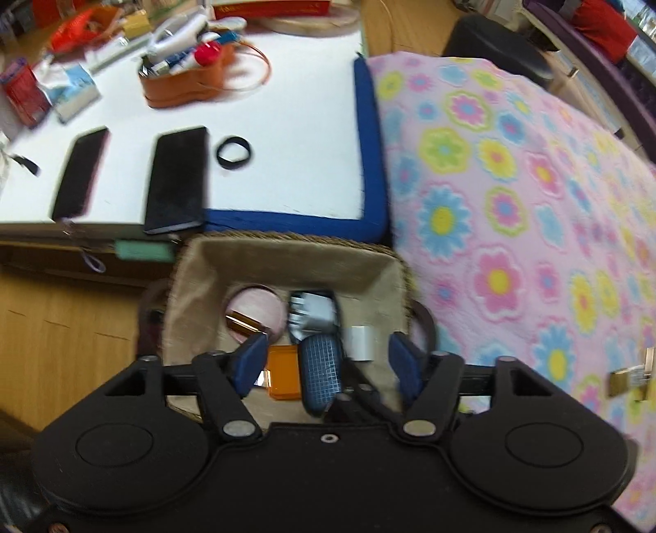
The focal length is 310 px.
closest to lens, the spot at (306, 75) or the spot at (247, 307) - The spot at (247, 307)
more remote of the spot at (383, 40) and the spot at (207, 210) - The spot at (383, 40)
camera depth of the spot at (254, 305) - 360 millimetres
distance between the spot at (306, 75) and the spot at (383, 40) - 895 millimetres
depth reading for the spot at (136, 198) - 325 millimetres
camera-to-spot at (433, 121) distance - 333 millimetres
